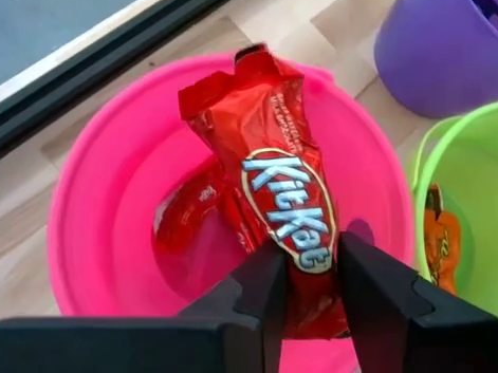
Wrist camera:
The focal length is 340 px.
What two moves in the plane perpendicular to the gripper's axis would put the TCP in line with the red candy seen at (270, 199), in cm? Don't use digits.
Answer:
Left one centimetre / up two centimetres.
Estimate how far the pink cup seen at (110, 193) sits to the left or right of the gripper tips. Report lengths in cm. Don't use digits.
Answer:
Left nine centimetres.
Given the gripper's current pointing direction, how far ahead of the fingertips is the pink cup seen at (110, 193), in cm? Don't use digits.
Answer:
Five centimetres.
